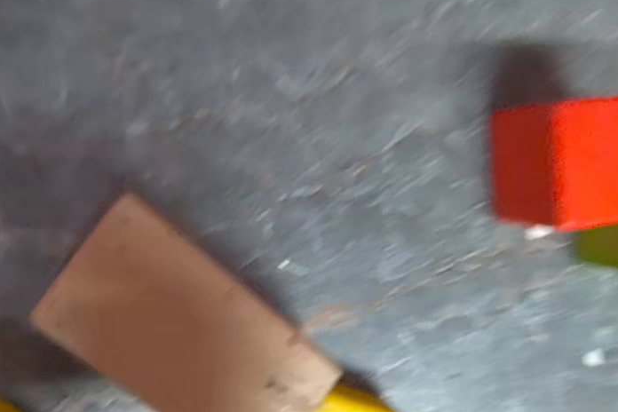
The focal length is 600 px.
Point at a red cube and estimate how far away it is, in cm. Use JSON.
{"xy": [577, 149], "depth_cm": 14.4}
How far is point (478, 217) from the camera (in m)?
0.169
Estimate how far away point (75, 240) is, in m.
0.144
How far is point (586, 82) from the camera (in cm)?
17.6
